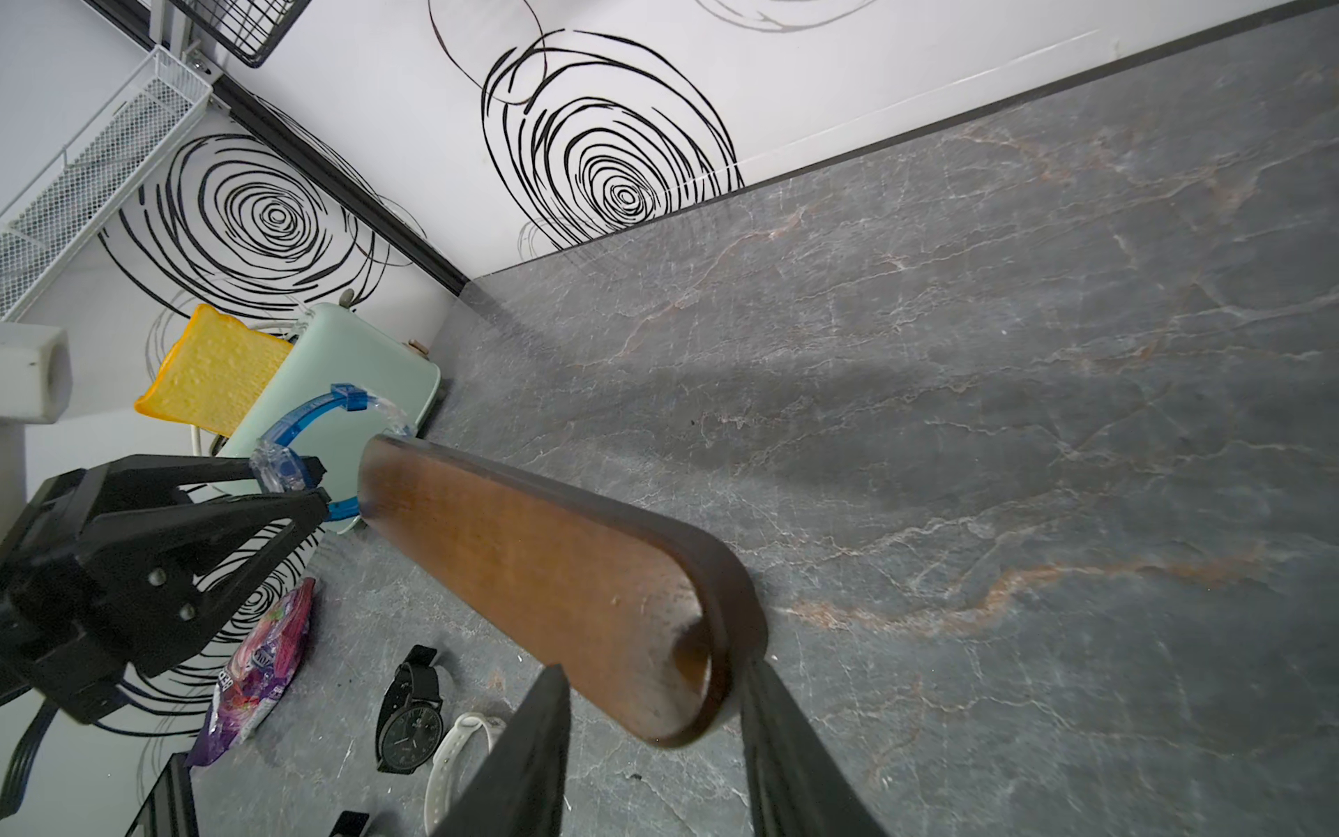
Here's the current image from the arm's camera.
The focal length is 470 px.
Question: What is the distance between the black round-faced watch at pixel (413, 713) and the purple foil packet at pixel (253, 667), measured point to point? Roughly is fine.
Answer: about 12 inches

Question: Looking at the picture, what's the actual width of the purple foil packet at pixel (253, 667)? Roughly is fine.
Answer: about 3 inches

Question: camera to the purple foil packet at pixel (253, 667) distance pls
Roughly is fine.
Answer: about 20 inches

Question: camera to the dark brown wooden stand at pixel (551, 572) distance pls
Roughly is fine.
Answer: about 5 inches

